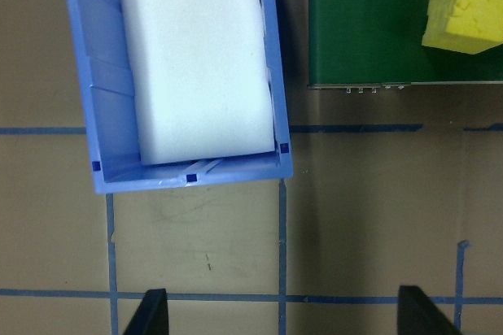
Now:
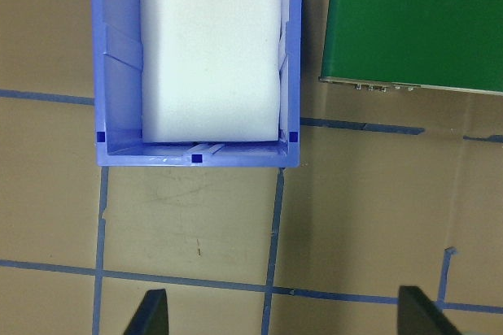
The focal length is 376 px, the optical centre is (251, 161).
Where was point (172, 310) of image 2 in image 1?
[188, 326]
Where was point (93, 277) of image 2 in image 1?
[108, 300]
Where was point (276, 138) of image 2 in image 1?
[273, 149]
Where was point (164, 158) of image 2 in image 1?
[160, 181]
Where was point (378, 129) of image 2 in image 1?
[375, 129]
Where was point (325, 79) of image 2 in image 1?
[314, 86]
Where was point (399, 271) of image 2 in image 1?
[412, 270]
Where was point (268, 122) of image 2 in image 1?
[263, 134]
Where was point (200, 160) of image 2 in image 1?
[195, 179]
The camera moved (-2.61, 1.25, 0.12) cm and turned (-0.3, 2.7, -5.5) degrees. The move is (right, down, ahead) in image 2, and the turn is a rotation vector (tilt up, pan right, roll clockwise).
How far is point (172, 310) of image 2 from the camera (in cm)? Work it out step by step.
Same point in image 1: (188, 326)
Lens distortion: small
Without the rotation = (188, 326) rotated by (0.3, -2.7, 5.5) degrees = (154, 318)
Disparity in x = 154 - 172 = -18 px
Pixels from centre = 154 - 251 = -97 px
Depth = (focal length × move right - pixels from centre × move ahead) / disparity = (376 × (-2.61) - (-97) × 0.12) / (-18) = (-981.36 - (-11.64)) / (-18) = -969.72 / (-18) = 53.9 cm
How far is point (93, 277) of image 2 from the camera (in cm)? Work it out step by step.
Same point in image 1: (108, 300)
Lens distortion: small
Without the rotation = (108, 300) rotated by (0.3, -2.7, 5.5) degrees = (75, 285)
Disparity in x = 75 - 93 = -18 px
Pixels from centre = 75 - 251 = -176 px
Depth = (focal length × move right - pixels from centre × move ahead) / disparity = (376 × (-2.61) - (-176) × 0.12) / (-18) = (-981.36 - (-21.12)) / (-18) = -960.24 / (-18) = 53.3 cm
